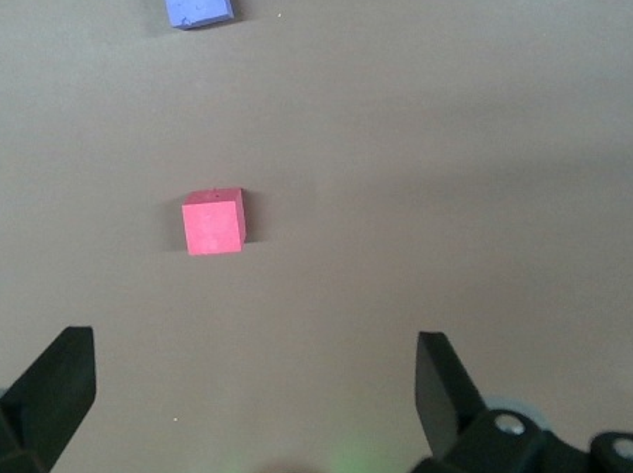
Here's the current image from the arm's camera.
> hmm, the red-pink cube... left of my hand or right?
left
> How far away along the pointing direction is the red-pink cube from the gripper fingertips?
about 439 mm
